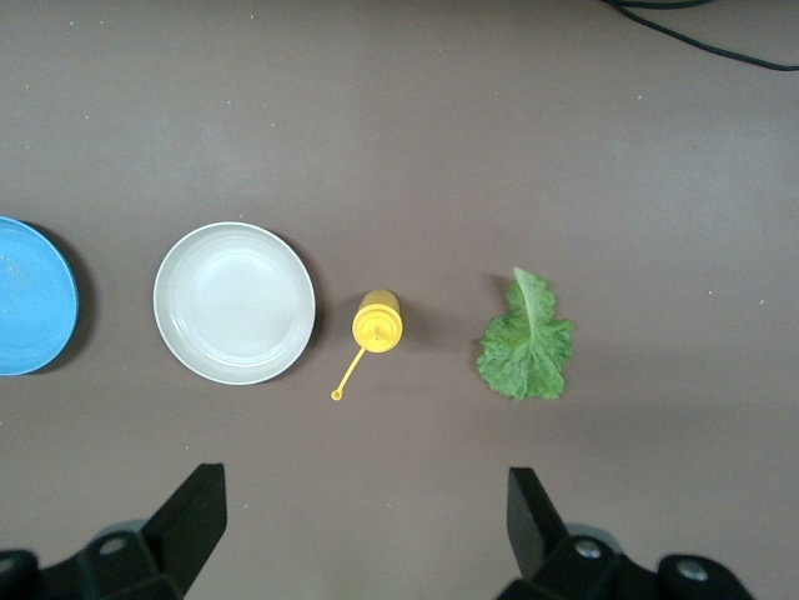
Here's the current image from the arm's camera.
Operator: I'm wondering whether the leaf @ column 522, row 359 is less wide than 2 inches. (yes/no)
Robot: no
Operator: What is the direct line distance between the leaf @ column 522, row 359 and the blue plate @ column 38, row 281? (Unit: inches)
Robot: 24.0 inches
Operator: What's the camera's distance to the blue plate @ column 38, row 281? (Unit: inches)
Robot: 23.6 inches
